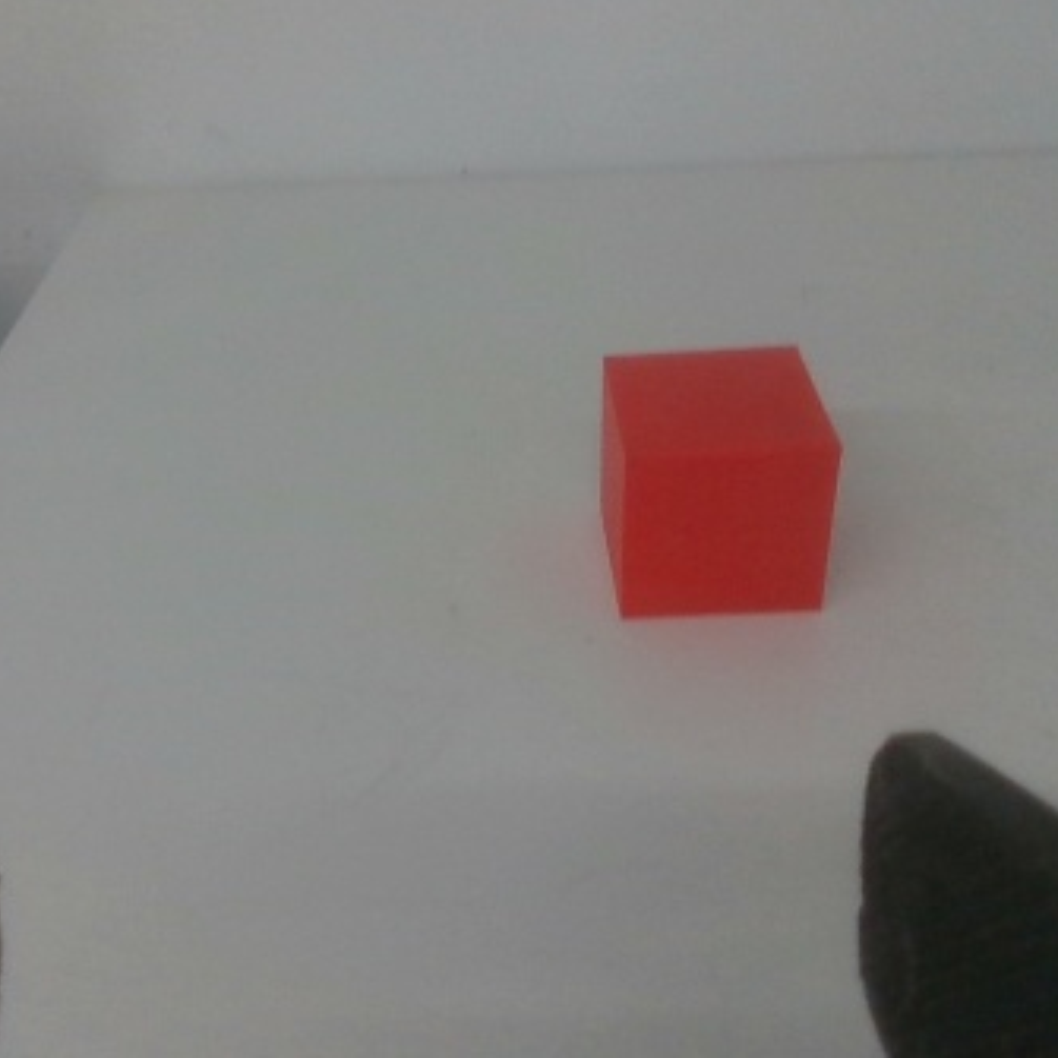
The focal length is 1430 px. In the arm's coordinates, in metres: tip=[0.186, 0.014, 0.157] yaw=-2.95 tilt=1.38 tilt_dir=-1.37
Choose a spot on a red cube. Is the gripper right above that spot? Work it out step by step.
Red cube: at (721, 481)
Where the gripper would land: below the picture
Gap right in the picture ≈ 0.067 m
Gap up in the picture ≈ 0.201 m
Picture right, in the arm's axes = (cos(yaw), sin(yaw)) = (cos(-2.95), sin(-2.95)) = (-0.982, -0.190)
Picture up, in the arm's axes = (-sin(yaw), cos(yaw)) = (0.190, -0.982)
Move = gap right × picture right + gap up × picture up = 0.067 × (-0.982, -0.190) + 0.201 × (0.190, -0.982) = (-0.028, -0.210) m
Goal = tip + move = (0.186, 0.014) + (-0.028, -0.210) = (0.158, -0.196) m
Length of the move = √((-0.028)² + (-0.210)²) = 0.212 m
Lined up (within 0.02 m)? 0.212 ≥ 0.02, so no
